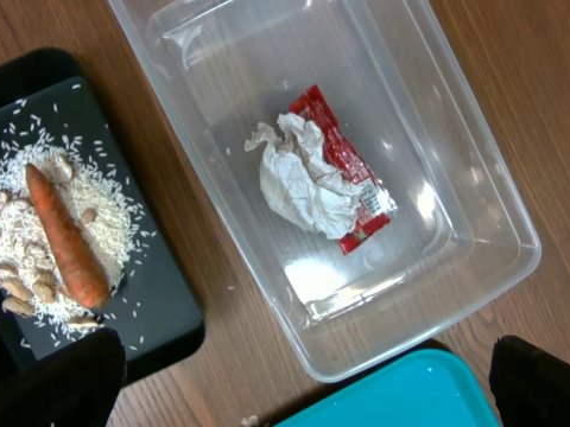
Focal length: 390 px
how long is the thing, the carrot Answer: My estimate is 12.5 cm.
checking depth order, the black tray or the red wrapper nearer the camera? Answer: the red wrapper
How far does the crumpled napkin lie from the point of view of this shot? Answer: The depth is 29.2 cm.
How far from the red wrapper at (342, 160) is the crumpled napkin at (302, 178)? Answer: Best guess: 3.4 cm.
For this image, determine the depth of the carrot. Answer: About 31.3 cm from the camera.
